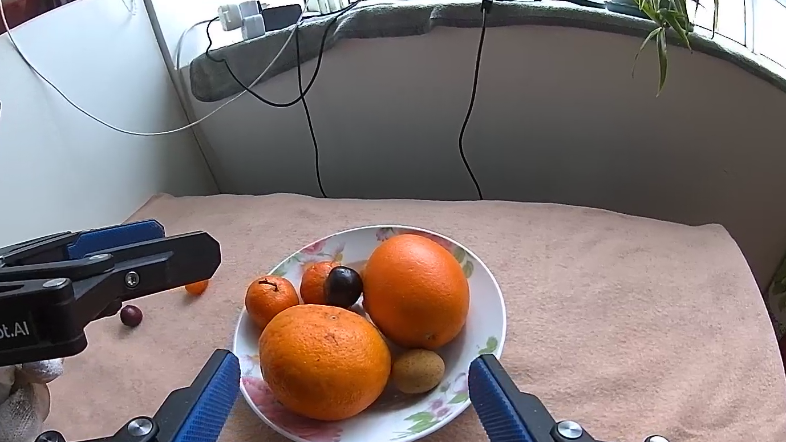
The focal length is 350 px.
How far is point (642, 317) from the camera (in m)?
0.19
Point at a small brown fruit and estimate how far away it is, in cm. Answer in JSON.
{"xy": [417, 369], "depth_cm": 18.3}
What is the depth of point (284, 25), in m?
0.46
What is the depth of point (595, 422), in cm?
15.4
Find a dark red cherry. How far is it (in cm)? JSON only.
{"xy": [129, 314], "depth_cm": 30.4}
